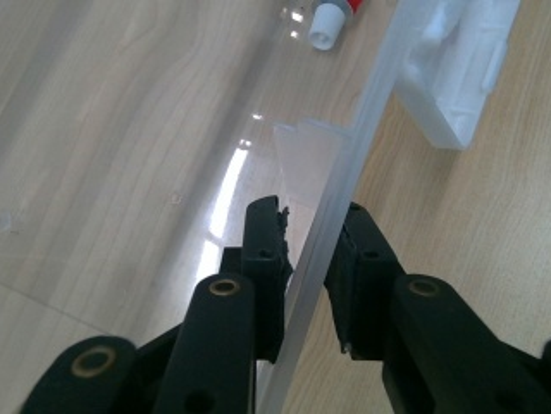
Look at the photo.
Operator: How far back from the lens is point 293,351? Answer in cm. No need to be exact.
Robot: It's 8 centimeters away.
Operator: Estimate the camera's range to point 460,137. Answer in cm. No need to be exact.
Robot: I'd estimate 11 centimeters.
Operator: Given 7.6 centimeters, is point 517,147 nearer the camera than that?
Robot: no
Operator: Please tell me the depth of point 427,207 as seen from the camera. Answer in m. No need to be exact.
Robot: Its depth is about 0.18 meters.
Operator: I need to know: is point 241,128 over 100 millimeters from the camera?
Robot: yes
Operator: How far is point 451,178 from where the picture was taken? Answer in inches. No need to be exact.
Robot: Depth: 7 inches.
